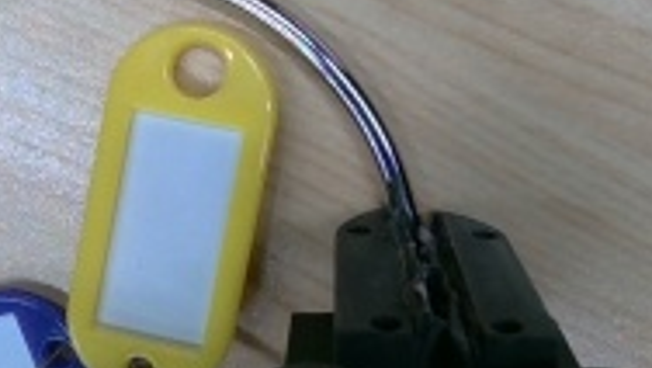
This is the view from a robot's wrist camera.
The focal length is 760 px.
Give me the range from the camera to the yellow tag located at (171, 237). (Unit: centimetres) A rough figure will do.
10
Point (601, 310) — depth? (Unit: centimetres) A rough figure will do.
11
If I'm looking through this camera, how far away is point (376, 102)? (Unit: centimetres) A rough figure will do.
10
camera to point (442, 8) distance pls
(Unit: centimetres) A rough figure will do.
10
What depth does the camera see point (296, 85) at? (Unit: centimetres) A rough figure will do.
10
